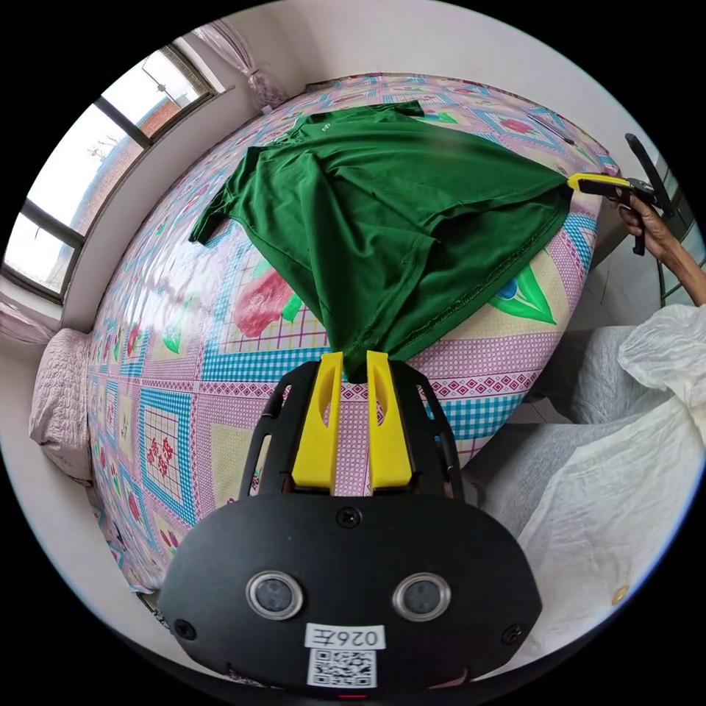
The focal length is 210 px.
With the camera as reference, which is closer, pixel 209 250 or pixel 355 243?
pixel 355 243

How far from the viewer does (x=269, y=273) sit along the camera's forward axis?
0.263 meters

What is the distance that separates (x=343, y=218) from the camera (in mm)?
232

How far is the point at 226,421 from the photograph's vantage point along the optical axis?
0.779ft

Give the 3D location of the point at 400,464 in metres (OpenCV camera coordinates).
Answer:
(0.016, 0.037, 0.067)

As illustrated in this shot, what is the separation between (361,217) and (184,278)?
408mm

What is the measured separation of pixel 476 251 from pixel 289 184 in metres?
0.352

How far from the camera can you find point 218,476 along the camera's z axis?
229 mm

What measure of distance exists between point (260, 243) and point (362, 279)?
7.31 inches

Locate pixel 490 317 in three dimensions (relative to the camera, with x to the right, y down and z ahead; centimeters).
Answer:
(14.5, -4.4, 19.1)

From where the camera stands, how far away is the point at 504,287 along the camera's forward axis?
0.193 m

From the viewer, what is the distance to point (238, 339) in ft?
0.832

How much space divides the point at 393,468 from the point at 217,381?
27.9cm

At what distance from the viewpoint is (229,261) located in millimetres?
302

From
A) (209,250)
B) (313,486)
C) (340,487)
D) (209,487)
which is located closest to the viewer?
(313,486)

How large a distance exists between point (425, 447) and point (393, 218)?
0.875ft

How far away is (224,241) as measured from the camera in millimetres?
328

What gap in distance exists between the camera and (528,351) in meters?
0.173

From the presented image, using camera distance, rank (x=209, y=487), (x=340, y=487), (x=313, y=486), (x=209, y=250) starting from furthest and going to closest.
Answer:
(x=209, y=250)
(x=209, y=487)
(x=340, y=487)
(x=313, y=486)

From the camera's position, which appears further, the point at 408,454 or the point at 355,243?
the point at 355,243

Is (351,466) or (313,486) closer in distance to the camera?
(313,486)

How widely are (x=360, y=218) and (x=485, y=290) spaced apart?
181 millimetres

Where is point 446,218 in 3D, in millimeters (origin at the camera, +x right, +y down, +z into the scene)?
(112, -173, 207)
